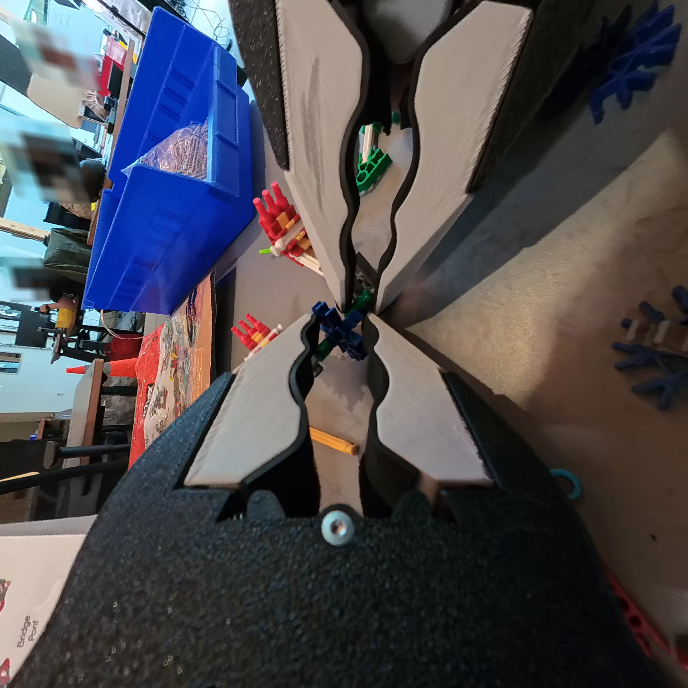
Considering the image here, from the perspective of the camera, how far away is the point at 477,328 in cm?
12.6

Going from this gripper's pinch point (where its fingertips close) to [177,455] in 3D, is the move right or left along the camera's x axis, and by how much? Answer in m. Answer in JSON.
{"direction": "left", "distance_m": 0.039}

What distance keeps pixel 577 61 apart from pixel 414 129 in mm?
82

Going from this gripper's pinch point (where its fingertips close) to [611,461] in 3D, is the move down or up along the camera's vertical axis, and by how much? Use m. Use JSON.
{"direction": "down", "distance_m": 0.053}

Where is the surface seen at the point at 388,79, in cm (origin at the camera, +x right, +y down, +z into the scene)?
(1.7, -9.8, 10.7)

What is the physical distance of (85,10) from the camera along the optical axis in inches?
77.35

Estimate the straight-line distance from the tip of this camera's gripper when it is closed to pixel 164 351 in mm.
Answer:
387

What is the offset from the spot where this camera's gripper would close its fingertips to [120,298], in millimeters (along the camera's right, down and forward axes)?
(-297, -45, 231)

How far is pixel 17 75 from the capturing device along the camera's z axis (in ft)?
5.240

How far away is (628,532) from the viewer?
87mm

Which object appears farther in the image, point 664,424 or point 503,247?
point 503,247

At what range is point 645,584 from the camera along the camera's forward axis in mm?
83

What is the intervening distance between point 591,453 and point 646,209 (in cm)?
8.2

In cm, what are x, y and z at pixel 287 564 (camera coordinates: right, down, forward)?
(-0.9, 3.6, 4.7)

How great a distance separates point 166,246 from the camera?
1.006 feet

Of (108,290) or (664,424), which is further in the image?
(108,290)

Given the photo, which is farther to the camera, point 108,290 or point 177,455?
point 108,290

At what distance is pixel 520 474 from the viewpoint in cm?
6.4

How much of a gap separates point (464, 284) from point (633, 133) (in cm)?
7.2

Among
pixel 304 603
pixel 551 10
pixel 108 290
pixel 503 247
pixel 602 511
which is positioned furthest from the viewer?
pixel 108 290

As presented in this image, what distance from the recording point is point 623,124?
10.2 cm

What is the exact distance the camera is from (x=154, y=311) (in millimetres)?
436

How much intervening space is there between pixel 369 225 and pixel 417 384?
12.8cm

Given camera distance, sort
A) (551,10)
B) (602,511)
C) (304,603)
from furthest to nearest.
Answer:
(602,511) > (551,10) > (304,603)

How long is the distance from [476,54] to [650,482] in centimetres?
12.9

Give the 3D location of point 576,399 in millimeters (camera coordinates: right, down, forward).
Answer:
(80, 19, 100)

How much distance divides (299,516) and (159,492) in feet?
0.425
